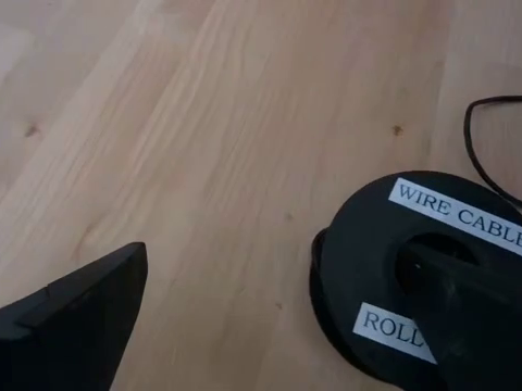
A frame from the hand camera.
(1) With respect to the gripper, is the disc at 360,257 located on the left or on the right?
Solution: right
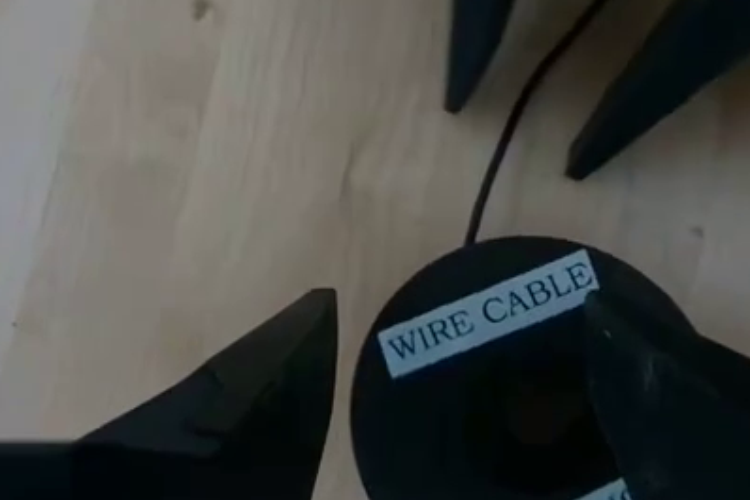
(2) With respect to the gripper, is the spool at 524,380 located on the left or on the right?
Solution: right
